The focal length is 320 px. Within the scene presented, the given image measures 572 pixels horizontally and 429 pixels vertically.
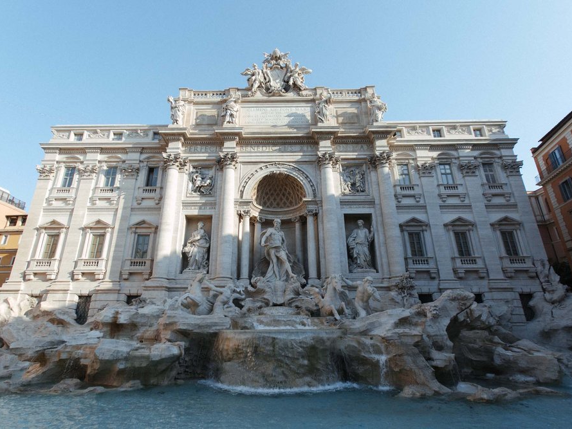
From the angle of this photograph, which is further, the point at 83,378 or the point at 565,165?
the point at 565,165

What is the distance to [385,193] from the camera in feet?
61.4

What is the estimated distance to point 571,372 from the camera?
38.3 feet

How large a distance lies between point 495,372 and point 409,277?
604 centimetres

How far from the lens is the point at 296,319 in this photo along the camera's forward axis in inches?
471

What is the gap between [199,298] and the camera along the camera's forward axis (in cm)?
1370

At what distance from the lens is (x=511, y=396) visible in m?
7.73

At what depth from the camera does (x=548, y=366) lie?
33.2 ft

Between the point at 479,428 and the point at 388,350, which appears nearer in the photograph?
the point at 479,428

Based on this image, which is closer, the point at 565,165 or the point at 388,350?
the point at 388,350

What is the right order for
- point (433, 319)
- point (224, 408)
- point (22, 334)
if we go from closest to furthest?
point (224, 408), point (433, 319), point (22, 334)

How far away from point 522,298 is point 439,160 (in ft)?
30.4

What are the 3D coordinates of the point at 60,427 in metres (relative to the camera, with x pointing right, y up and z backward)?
(-4.16, -3.92, -5.69)

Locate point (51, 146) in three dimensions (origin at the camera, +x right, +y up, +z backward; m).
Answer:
(-15.46, 4.49, -20.33)

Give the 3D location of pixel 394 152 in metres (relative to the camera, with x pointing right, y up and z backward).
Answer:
(7.11, 4.08, -21.02)

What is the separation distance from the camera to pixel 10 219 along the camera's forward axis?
2945 cm

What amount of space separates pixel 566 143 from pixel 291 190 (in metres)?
19.5

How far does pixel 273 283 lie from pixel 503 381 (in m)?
9.50

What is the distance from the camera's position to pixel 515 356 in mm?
10835

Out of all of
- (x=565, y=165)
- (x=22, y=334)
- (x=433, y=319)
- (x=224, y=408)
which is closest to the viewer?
(x=224, y=408)

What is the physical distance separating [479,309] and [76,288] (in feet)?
66.3

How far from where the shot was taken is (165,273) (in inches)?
665

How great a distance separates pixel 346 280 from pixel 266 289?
12.7 feet
